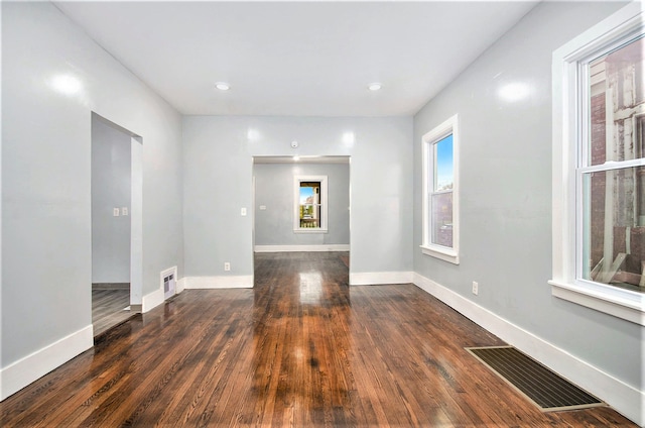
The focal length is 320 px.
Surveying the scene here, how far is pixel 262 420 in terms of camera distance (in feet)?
5.50

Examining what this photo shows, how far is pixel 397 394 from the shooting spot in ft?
6.30

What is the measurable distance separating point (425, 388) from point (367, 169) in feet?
11.2

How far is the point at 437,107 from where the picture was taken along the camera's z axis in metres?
4.02

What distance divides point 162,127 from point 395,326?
364 centimetres

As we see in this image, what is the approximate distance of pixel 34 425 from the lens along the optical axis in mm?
1645

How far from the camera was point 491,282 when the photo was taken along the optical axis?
2.91 m

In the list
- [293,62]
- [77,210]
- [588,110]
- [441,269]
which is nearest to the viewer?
[588,110]

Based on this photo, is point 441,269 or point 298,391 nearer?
point 298,391

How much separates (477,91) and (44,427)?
4.00 m

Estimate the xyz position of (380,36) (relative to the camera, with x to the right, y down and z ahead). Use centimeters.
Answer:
(48, -147, 266)

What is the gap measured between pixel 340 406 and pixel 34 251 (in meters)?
2.17

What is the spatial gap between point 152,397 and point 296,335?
4.05 feet

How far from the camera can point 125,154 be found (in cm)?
445

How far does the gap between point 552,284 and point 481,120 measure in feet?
5.40

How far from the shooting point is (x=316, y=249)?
30.6 ft

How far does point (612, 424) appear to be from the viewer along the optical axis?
5.34 ft

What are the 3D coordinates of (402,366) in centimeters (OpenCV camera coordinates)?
(57, 108, 226)

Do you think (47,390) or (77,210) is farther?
(77,210)

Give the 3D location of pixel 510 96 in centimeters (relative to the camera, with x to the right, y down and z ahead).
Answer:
(156, -97, 265)

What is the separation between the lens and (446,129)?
3.82 meters

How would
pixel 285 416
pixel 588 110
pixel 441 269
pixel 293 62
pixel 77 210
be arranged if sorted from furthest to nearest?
pixel 441 269 → pixel 293 62 → pixel 77 210 → pixel 588 110 → pixel 285 416

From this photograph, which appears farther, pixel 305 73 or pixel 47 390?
pixel 305 73
